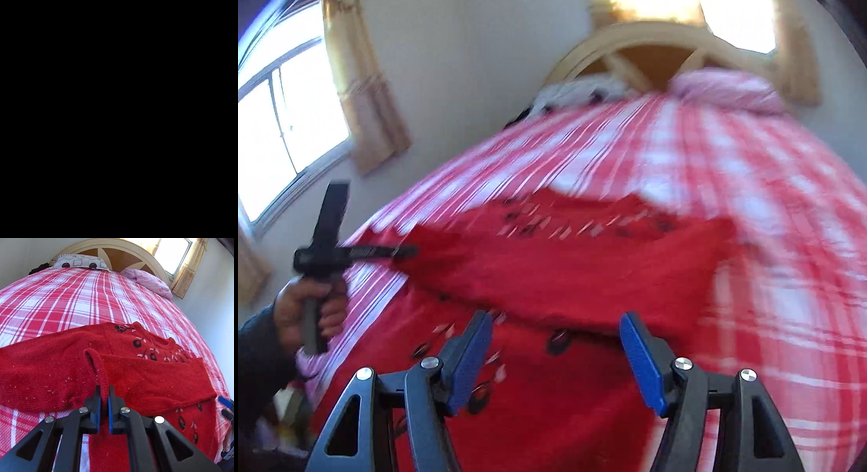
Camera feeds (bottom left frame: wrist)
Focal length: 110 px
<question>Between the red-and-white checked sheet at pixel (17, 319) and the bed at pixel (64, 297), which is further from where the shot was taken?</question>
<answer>the bed</answer>
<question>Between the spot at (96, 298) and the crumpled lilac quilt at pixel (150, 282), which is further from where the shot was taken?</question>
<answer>the crumpled lilac quilt at pixel (150, 282)</answer>
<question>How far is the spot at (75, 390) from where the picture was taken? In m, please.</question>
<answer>approximately 0.135 m</answer>
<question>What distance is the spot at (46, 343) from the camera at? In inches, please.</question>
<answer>approximately 6.5 in</answer>
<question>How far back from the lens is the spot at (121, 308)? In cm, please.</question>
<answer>approximately 35.7 cm</answer>
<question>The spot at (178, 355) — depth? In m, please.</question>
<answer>approximately 0.303 m</answer>
